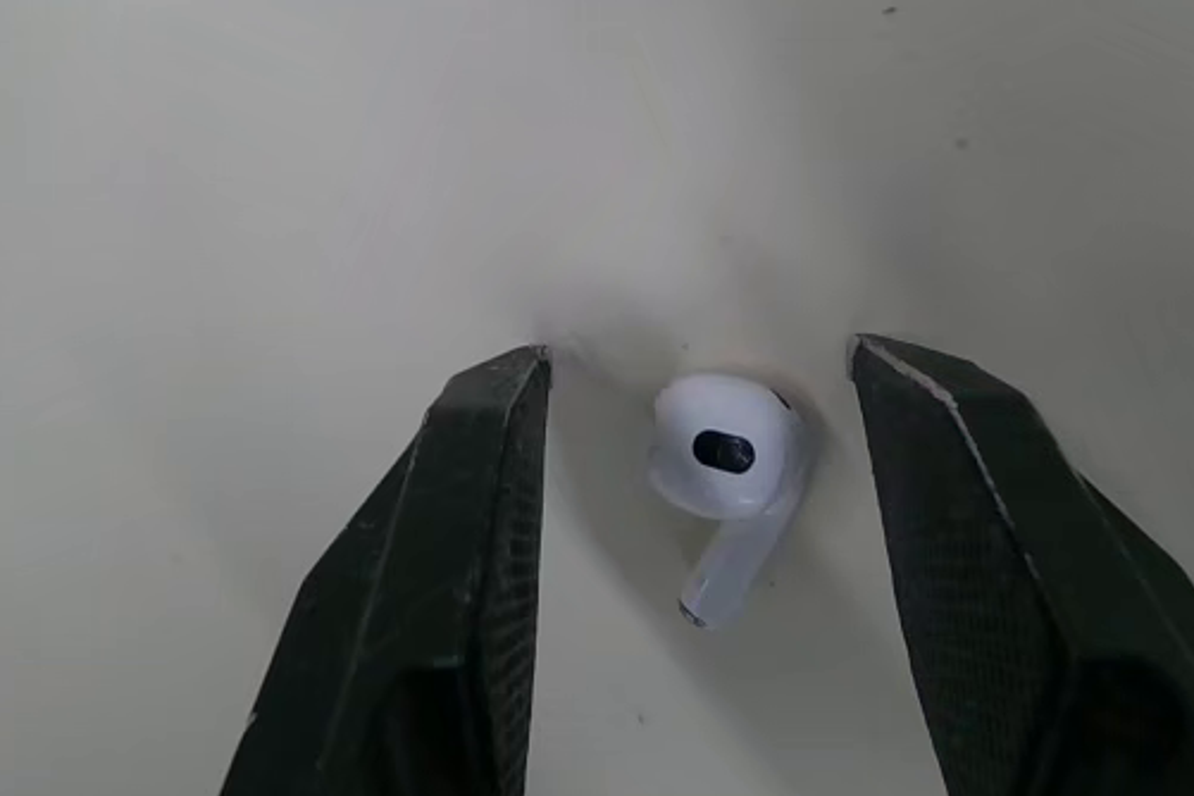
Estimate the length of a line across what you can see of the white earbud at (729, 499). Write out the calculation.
Actual size ~ 2.9 cm
Endpoints: (729, 377), (729, 618)
Size in pixels = 618 - 377 = 241 px
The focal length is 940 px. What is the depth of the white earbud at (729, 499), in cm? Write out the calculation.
Depth = focal length * actual size / size in pixels = 940 * 2.9 / 241 = 11.3 cm
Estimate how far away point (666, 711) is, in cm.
11.9
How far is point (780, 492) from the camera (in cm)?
10.5
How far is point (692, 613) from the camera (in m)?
0.110
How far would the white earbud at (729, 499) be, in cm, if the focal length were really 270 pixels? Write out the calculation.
Depth = focal length * actual size / size in pixels = 270 * 2.9 / 241 = 3.2 cm
